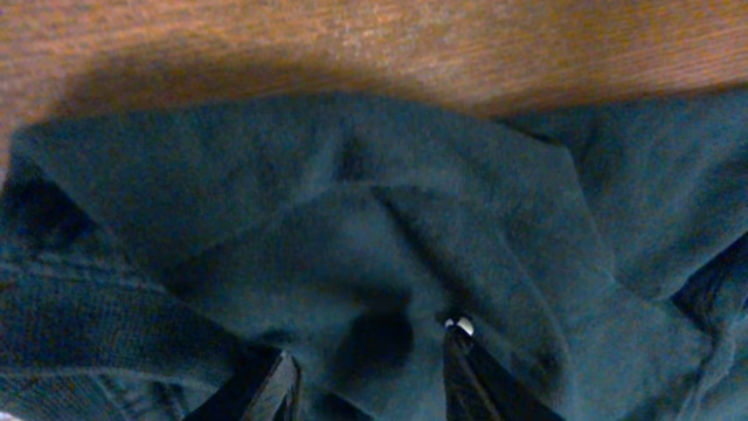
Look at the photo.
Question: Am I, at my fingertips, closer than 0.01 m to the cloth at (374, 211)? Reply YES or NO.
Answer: NO

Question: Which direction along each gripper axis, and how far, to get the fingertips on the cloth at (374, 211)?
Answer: 0.001 m to the right; 0.029 m up; 0.017 m forward

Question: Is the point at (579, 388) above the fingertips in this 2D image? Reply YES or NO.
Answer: NO

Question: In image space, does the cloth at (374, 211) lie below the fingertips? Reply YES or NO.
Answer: NO

